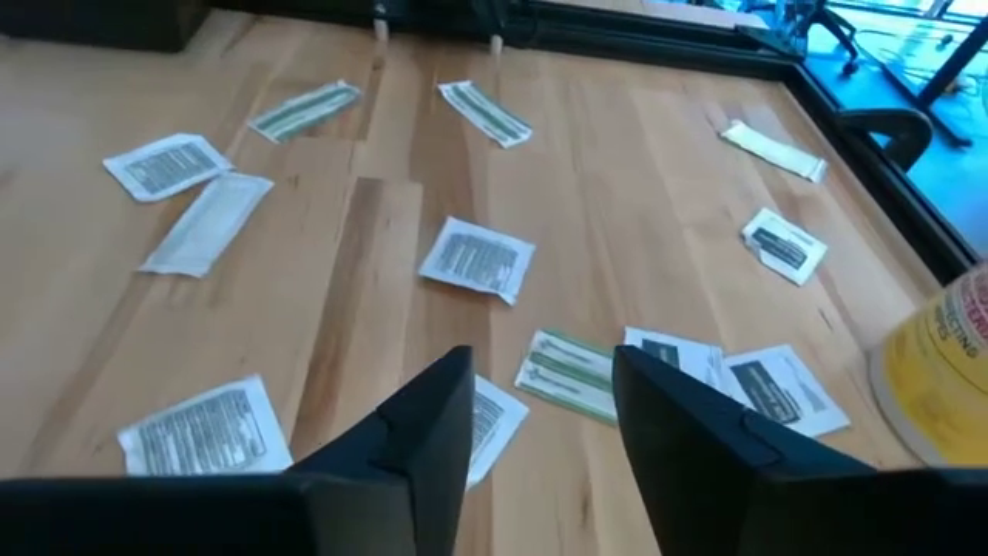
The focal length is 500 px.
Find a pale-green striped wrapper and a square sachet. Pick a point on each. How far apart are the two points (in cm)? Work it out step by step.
Pale-green striped wrapper: at (567, 372), depth: about 25.9 cm
Square sachet: at (480, 257), depth: about 30.0 cm
Difference across the image: about 7.7 cm
Depth difference = 30.0 - 25.9 = 4.1 cm
Distance = sqrt(difference across the image^2 + depth difference^2) = sqrt(7.7^2 + 4.1^2) = 8.7 cm
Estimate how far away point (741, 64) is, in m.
0.518
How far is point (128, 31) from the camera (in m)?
0.378
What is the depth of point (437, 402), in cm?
7.7
